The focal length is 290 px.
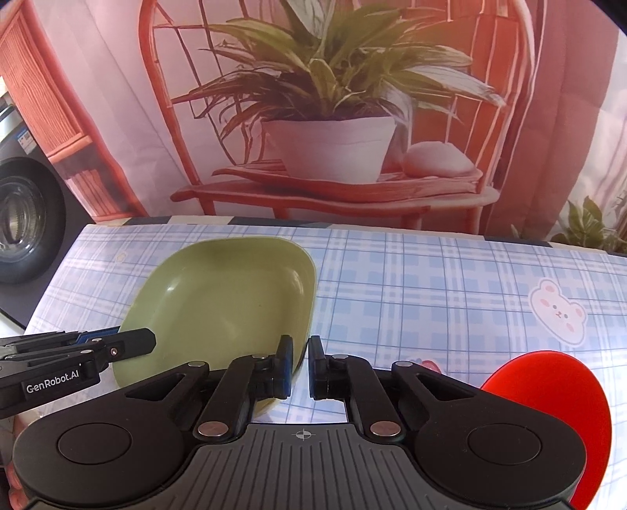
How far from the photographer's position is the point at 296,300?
192 mm

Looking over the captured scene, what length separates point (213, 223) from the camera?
1.043 ft

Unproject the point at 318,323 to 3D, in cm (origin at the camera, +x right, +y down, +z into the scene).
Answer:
(1.2, 3.6, 21.2)

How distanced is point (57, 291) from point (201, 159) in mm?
273

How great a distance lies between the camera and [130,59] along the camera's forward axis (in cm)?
22.0

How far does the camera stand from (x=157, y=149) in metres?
0.338

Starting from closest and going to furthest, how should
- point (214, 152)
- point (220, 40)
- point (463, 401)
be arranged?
1. point (463, 401)
2. point (220, 40)
3. point (214, 152)

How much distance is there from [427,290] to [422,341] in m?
0.043

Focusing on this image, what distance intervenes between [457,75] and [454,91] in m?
0.018

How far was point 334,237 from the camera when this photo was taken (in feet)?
0.863

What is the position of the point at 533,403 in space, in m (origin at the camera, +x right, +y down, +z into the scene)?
(0.144, 0.079, 0.124)

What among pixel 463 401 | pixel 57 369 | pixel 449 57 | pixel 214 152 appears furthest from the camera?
pixel 214 152

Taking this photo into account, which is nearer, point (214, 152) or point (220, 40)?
point (220, 40)

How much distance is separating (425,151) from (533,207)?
0.613 ft

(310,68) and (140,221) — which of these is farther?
(140,221)

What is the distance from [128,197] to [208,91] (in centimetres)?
25.1

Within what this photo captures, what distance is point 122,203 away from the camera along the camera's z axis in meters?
0.425

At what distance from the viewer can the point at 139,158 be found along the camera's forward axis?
1.151 feet

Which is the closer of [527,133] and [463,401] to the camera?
[463,401]

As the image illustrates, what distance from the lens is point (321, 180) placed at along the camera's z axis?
1.098 feet

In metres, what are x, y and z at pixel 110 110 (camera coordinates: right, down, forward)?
(-0.251, -0.216, 0.281)

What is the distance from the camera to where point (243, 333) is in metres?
0.187

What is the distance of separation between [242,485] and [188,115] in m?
0.354
